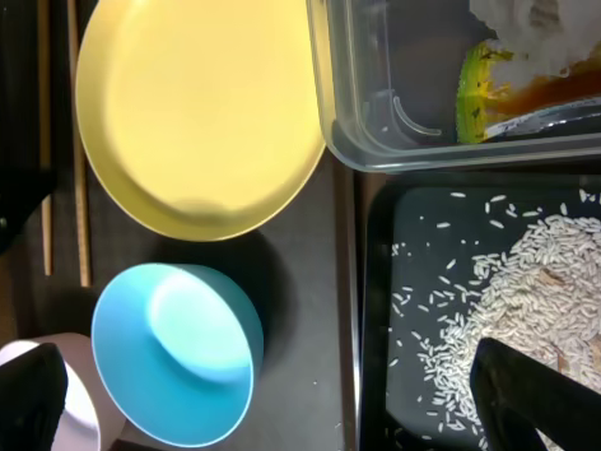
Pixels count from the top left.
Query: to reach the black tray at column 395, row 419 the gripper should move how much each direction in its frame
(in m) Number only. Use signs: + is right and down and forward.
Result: [0.084, 0.144, 0.112]
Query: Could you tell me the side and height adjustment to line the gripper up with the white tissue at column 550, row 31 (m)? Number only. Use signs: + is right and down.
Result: [0.113, -0.075]
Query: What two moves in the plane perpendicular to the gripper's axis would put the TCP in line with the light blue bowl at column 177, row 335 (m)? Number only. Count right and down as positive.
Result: [-0.063, 0.130]
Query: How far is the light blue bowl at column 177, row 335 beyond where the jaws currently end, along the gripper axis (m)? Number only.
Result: 0.175
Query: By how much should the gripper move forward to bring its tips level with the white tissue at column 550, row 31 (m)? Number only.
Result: 0.107
